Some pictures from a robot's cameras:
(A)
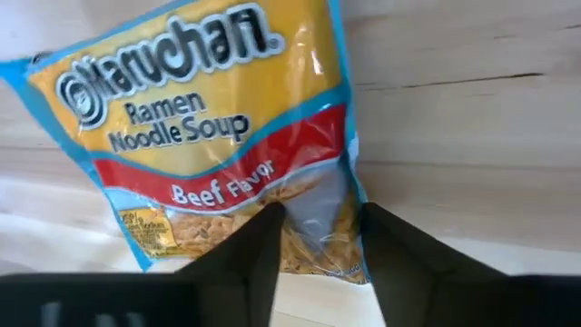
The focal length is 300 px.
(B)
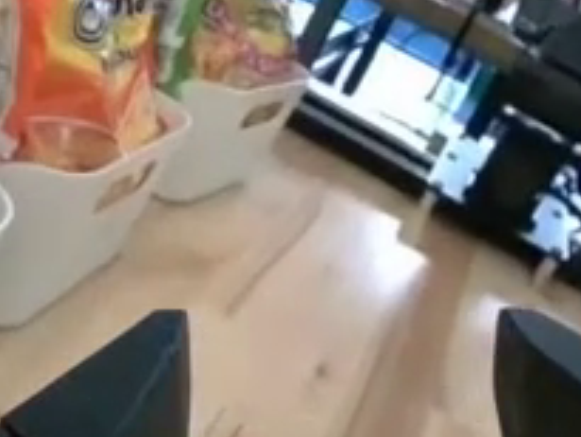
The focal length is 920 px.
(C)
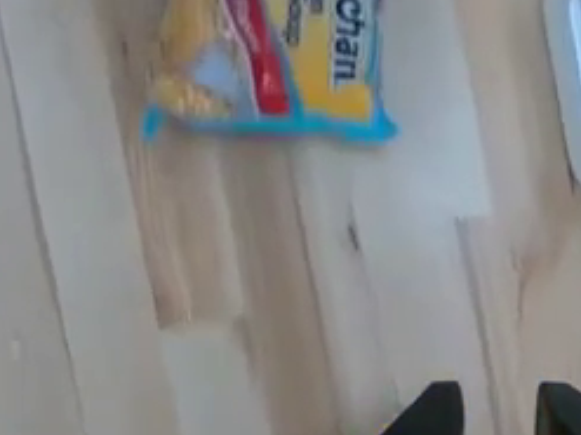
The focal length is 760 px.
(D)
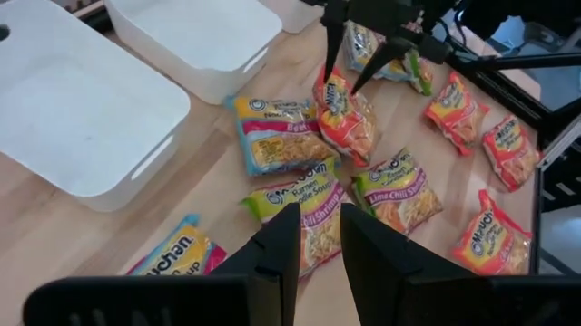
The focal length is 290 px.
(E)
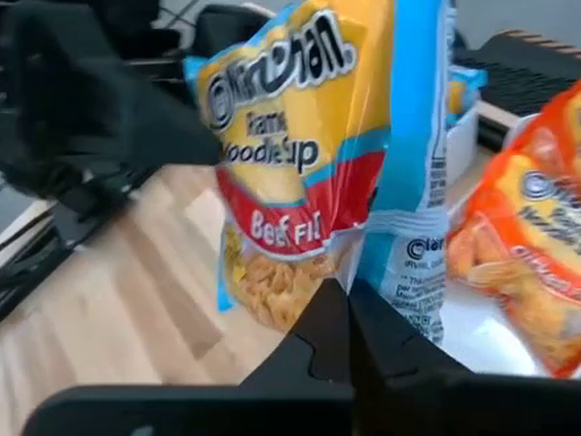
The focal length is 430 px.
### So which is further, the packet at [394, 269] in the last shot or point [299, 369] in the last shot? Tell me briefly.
My answer is the packet at [394, 269] in the last shot.

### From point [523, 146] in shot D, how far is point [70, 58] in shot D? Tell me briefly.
Best guess: 743 millimetres.

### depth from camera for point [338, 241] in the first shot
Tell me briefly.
Roughly 100 millimetres from the viewpoint.

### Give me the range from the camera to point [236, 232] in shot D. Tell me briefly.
340 millimetres.

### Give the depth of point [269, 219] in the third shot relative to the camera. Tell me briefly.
Estimated at 391 millimetres.

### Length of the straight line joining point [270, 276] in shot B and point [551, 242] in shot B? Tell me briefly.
Looks like 308 millimetres.

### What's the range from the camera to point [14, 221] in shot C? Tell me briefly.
It's about 395 millimetres away.

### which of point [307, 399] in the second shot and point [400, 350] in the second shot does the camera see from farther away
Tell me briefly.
The farther one is point [400, 350] in the second shot.

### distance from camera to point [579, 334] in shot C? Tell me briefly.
Close to 380 millimetres.

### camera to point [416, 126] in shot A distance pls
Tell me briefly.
It's 90 millimetres away.

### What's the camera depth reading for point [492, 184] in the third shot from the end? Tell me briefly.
Close to 388 millimetres.

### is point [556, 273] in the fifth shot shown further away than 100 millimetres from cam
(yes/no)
yes

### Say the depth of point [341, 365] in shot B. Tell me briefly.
Depth: 477 millimetres.

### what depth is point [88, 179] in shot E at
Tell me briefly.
604 millimetres.

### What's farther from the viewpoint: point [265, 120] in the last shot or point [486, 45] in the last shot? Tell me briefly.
Point [486, 45] in the last shot is further.

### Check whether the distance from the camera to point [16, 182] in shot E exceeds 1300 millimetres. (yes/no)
no

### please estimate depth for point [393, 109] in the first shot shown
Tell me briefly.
Maybe 90 millimetres.

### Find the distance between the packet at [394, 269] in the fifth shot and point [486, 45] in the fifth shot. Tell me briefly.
Approximately 1789 millimetres.

